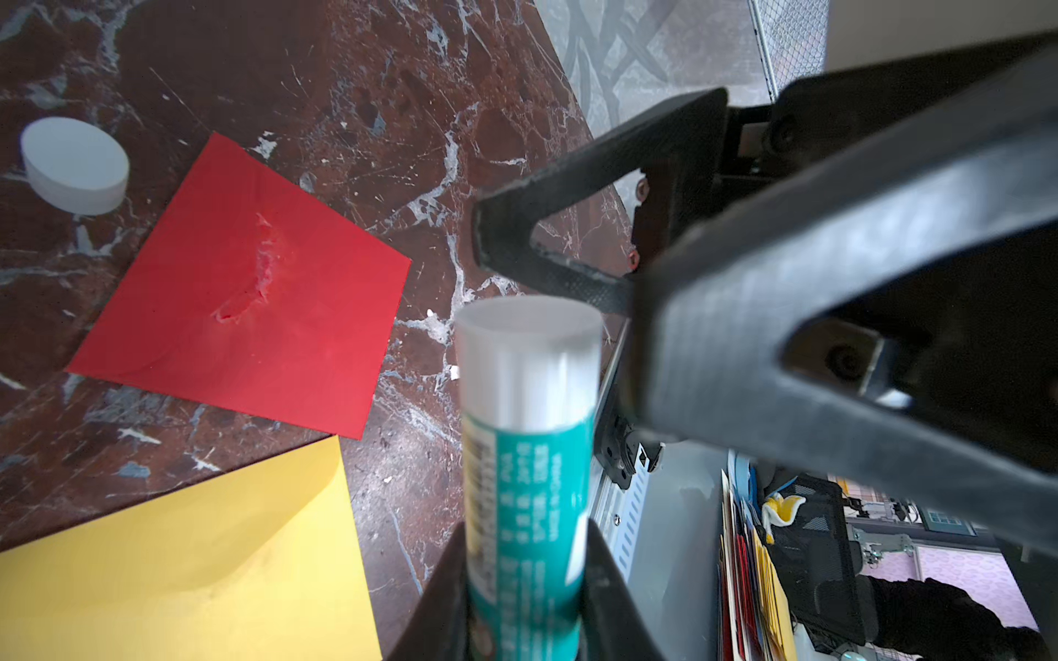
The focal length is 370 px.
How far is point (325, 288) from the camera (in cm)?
19.8
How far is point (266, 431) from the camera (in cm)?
17.0
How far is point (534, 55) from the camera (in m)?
0.424
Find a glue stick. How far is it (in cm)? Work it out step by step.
Position in the image: (530, 581)
Opposite edges: (464, 478), (588, 478)
Apparent size = 588 - 464 = 124 px
Real size ≈ 1.9 cm
Depth = focal length · real size / apparent size = 370 · 1.9 / 124 = 5.7 cm
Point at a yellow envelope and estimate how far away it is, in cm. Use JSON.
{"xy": [222, 570], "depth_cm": 14.8}
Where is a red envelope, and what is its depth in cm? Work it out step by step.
Position in the image: (248, 315)
Opposite edges: (212, 404), (332, 211)
Apparent size = √((332 - 212)² + (404 - 211)²) = 227 px
Real size ≈ 10.7 cm
Depth = focal length · real size / apparent size = 370 · 10.7 / 227 = 17.4 cm
